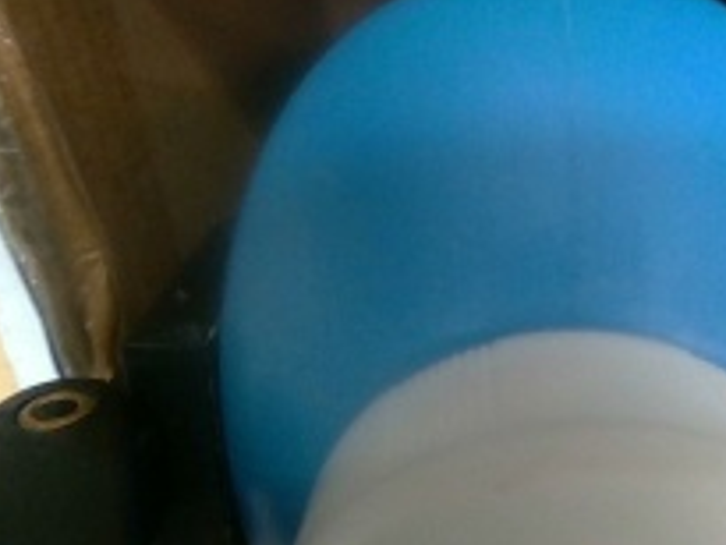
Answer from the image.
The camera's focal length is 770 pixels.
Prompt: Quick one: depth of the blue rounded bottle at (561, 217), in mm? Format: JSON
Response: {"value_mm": 66}

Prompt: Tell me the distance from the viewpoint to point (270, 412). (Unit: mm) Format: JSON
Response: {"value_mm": 76}

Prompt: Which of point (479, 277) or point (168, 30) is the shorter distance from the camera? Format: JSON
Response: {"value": "point (479, 277)"}

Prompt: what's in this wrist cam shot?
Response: A close-up of a rounded blue plastic bottle or container with a whitish cap-like part, next to brown cardboard-like material and a dark piece with a brass-colored ring.

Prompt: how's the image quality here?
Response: It's blurry and fairly dim, with little fine detail.

